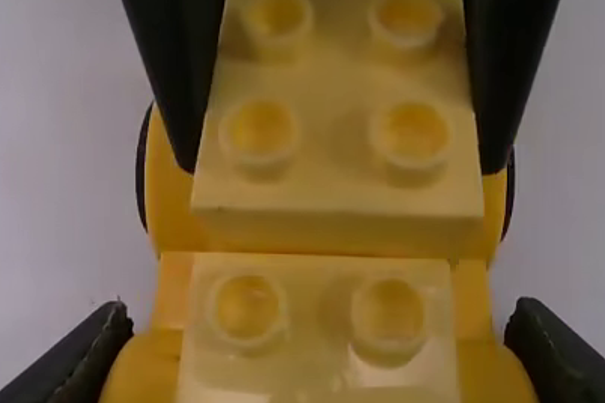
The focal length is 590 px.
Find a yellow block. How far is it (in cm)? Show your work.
Pixel: (339, 143)
Endpoints: (206, 115), (473, 115)
Span in the image = 473 - 206 = 267 px
Actual span ≈ 3.2 cm
Depth = focal length * actual span / span in the image = 590 * 3.2 / 267 = 7.1 cm
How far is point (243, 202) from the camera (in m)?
0.067
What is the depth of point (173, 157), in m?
0.083
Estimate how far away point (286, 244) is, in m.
0.070
